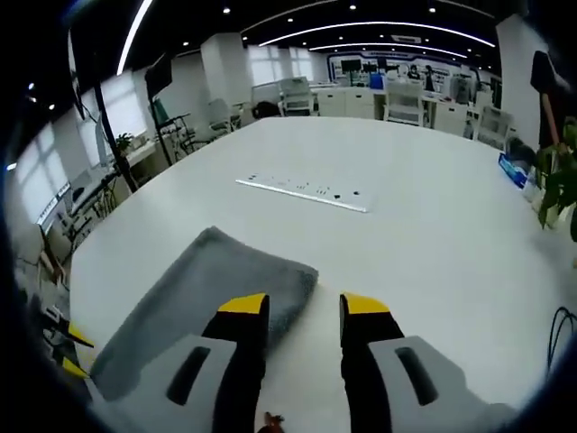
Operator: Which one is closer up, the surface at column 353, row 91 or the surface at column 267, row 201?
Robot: The surface at column 267, row 201 is closest.
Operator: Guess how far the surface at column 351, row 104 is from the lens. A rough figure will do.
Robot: 215 centimetres, roughly.
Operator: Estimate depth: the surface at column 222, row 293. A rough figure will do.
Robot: That's 19 centimetres.
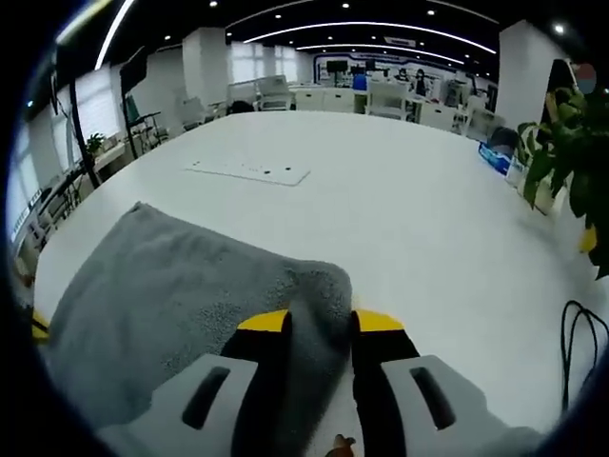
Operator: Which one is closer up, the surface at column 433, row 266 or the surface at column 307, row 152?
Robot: The surface at column 433, row 266 is closest.
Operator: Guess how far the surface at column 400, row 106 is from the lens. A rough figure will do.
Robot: 195 centimetres, roughly.
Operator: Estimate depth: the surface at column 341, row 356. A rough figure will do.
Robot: That's 10 centimetres.
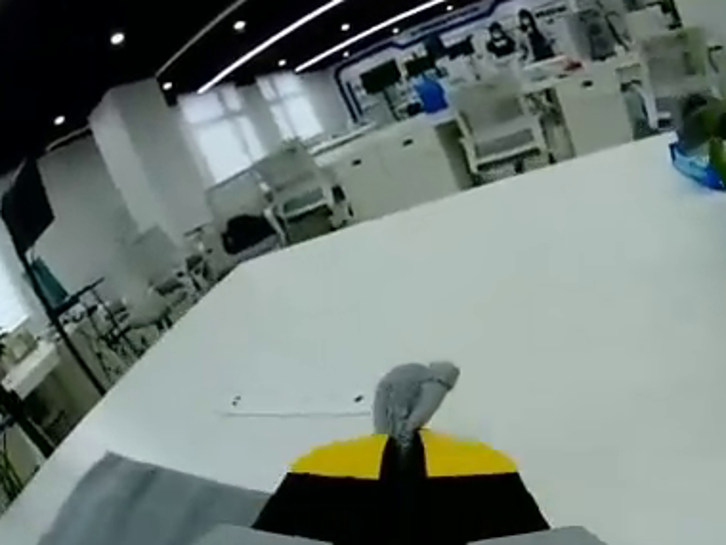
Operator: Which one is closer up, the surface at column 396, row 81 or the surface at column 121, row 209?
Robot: The surface at column 121, row 209 is closest.
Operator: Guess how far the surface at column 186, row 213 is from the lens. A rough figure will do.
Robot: 432 centimetres, roughly.
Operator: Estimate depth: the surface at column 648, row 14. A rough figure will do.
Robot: That's 195 centimetres.
